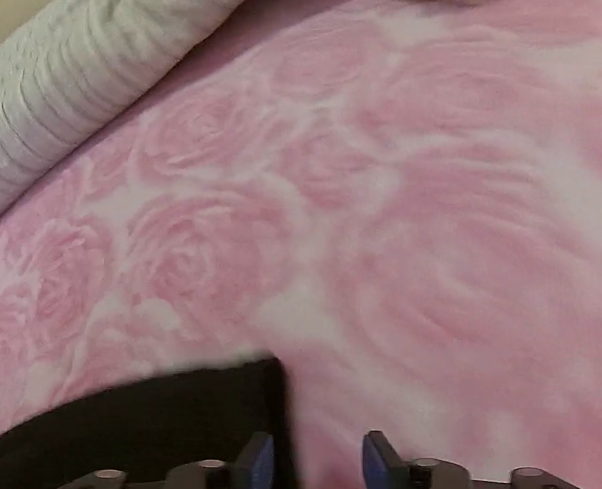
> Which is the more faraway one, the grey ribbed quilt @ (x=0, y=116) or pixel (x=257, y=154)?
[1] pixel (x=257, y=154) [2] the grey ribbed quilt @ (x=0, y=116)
2
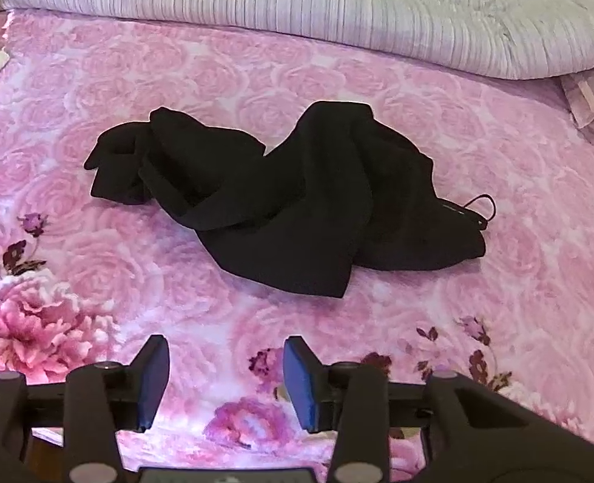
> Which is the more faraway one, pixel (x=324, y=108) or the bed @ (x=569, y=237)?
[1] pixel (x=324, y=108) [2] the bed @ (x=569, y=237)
2
